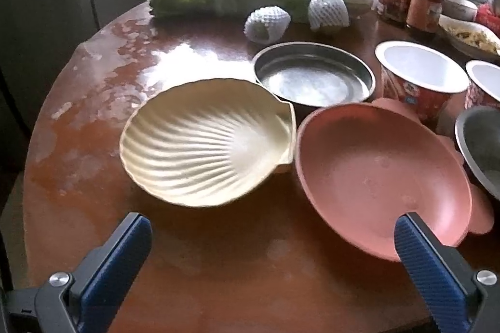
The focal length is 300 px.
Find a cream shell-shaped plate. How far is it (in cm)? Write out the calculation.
Location: (208, 141)
Opposite edges: (120, 158), (296, 128)
Size in pixels = sqrt((296 - 120)^2 + (158 - 128)^2) = 179 px
Real size: about 14.2 cm
Distance = focal length * real size / size in pixels = 300 * 14.2 / 179 = 23.8 cm
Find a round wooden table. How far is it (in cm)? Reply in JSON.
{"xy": [229, 275], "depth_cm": 16.8}
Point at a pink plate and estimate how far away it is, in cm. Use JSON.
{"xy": [383, 174], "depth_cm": 23.2}
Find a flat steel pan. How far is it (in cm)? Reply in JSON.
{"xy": [312, 78], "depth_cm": 34.7}
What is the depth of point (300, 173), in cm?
20.0
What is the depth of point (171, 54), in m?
0.390
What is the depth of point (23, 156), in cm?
102.5
